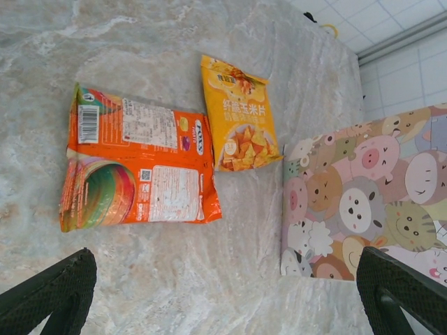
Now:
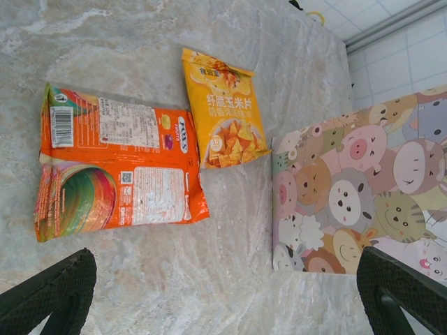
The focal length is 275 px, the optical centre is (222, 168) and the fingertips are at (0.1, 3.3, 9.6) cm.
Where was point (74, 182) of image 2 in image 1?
[97, 177]
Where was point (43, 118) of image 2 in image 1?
[72, 116]
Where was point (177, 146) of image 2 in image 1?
[194, 147]
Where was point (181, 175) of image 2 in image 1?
[197, 176]
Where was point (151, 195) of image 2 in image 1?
[167, 193]
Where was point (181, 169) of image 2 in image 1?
[196, 170]
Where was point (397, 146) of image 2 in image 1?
[409, 157]
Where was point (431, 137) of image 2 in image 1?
[443, 149]
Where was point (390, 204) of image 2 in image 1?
[401, 213]
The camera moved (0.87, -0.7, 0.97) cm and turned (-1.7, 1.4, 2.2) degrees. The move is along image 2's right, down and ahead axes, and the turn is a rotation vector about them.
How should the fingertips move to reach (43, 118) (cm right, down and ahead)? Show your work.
Same point in image 1: (72, 116)
Lens distortion: small, but the point shifts too little to triangulate reliably
Estimated depth ≈ 22.9 cm
Right of the camera ≈ -15.1 cm
Down from the camera ≈ -4.2 cm
Offset = (right, down, depth) - fingertips = (-15.1, -4.2, 22.9) - (0.1, 3.3, 9.6) = (-15.2, -7.5, 13.3) cm
Between the fingers? no
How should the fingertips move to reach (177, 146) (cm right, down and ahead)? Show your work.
Same point in image 1: (194, 147)
Lens distortion: small
Without the rotation = (194, 147) rotated by (1.7, -1.4, -2.2) degrees = (186, 140)
Parallax in x = 186 - 177 = 9 px, too small to triangulate
Estimated depth ≈ 30.4 cm
Right of the camera = (x - centre x) · depth / focal length = (177 - 222) · 30.4 / 275 = -5.0 cm
Down from the camera = (y - centre y) · depth / focal length = (146 - 168) · 30.4 / 275 = -2.4 cm
Offset = (right, down, depth) - fingertips = (-5.0, -2.4, 30.4) - (0.1, 3.3, 9.6) = (-5.1, -5.7, 20.8) cm
Between the fingers? no
